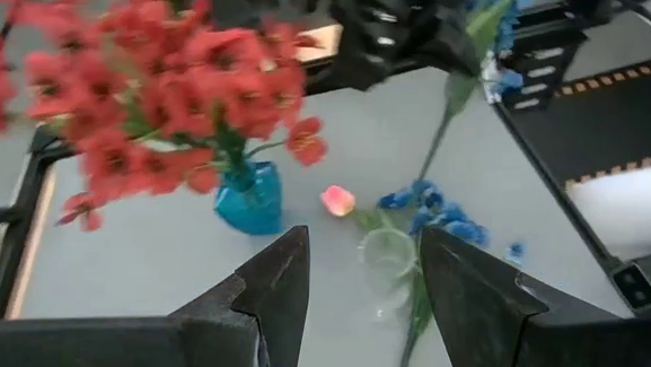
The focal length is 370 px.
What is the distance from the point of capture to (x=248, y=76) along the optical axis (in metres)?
0.177

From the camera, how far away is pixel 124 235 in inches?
20.24

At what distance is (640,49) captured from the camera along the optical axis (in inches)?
66.59

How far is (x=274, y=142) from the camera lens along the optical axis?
570mm

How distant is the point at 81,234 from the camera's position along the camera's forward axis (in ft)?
1.719

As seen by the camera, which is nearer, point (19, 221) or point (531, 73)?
point (19, 221)

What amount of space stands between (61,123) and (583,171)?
5.390 feet

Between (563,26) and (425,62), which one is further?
(563,26)

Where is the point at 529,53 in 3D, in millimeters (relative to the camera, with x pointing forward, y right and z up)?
(636, 363, 231)

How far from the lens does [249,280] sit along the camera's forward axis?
0.236 feet

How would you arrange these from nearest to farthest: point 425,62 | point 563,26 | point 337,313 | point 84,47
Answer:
1. point 84,47
2. point 425,62
3. point 337,313
4. point 563,26

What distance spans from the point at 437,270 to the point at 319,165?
1.476 feet

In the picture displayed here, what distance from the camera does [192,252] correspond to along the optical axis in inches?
19.16

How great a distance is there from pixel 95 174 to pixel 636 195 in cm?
84.6

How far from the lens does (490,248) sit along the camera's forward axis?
433 mm

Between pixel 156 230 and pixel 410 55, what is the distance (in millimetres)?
408

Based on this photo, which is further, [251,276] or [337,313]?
[337,313]

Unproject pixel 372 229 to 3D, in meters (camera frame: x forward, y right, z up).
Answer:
(0.470, 0.061, -0.059)

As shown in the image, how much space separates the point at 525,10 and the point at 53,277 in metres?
0.865

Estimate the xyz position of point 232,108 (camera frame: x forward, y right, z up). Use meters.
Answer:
(0.209, -0.053, 0.043)

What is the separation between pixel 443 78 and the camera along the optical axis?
1.974ft

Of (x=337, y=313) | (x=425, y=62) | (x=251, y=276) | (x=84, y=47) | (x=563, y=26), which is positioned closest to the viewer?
(x=251, y=276)

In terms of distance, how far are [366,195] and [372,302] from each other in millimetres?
142
